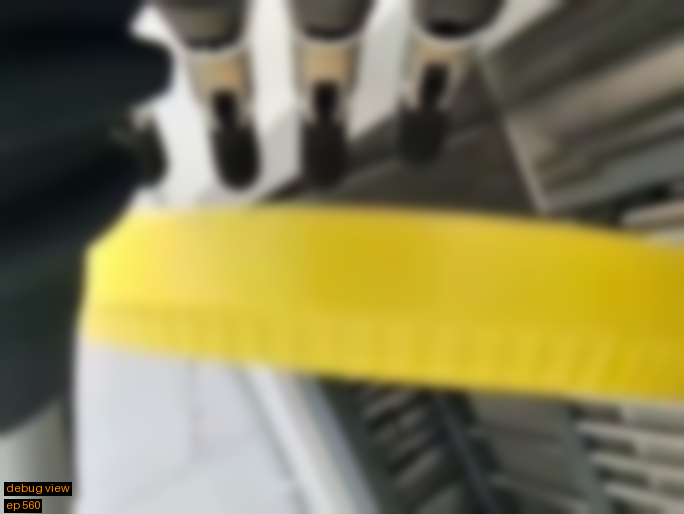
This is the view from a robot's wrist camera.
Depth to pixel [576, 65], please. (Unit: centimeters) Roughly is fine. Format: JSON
{"value_cm": 20}

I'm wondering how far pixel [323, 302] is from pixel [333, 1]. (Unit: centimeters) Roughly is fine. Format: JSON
{"value_cm": 6}

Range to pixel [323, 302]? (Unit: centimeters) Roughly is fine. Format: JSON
{"value_cm": 14}

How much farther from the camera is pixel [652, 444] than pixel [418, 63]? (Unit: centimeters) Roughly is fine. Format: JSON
{"value_cm": 15}

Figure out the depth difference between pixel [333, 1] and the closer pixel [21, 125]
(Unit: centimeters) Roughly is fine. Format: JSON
{"value_cm": 6}

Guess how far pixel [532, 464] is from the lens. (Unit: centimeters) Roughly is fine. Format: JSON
{"value_cm": 38}

